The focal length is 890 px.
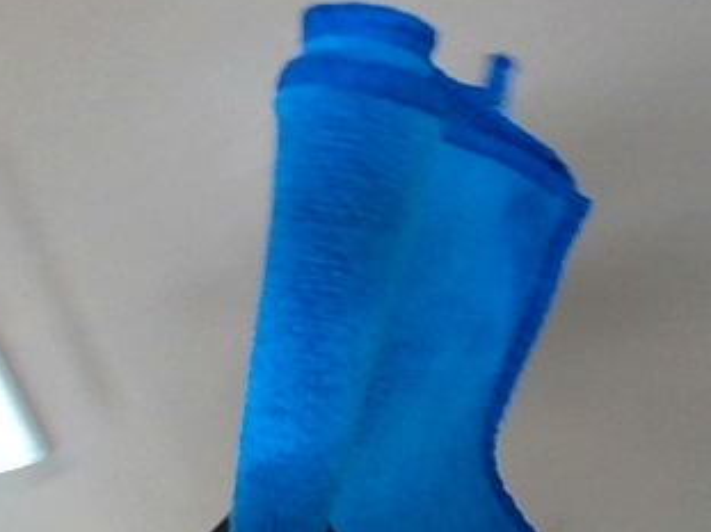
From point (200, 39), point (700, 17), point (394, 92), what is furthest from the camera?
point (200, 39)

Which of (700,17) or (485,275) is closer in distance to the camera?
(485,275)

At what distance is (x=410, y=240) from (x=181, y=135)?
1.328ft

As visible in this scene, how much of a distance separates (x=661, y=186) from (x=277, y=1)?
21.4cm

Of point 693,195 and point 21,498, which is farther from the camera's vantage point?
point 21,498

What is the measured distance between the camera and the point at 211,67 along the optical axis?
1.622 ft

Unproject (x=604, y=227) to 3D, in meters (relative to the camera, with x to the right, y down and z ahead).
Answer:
(0.116, -0.019, 0.417)

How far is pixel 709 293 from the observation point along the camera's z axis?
1.326ft

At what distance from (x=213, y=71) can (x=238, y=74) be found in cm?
1.7

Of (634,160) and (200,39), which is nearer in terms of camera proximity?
(634,160)

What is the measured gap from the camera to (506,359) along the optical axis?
0.524 feet

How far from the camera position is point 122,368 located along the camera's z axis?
631 mm

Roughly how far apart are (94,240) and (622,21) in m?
0.375

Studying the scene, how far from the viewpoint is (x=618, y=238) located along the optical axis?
41.6cm

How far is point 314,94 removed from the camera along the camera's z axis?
0.136 m

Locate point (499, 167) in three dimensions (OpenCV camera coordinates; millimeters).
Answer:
(25, -17, 153)

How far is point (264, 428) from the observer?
13.6 centimetres

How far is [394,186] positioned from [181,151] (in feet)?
1.343

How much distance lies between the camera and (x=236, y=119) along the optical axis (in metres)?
0.499

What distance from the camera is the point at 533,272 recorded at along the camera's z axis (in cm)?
15.8

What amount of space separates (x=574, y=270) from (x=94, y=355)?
0.367 m

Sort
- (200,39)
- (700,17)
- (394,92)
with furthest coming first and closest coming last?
(200,39)
(700,17)
(394,92)

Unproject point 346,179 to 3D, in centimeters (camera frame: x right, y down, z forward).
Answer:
(-0.1, -1.3, 13.6)
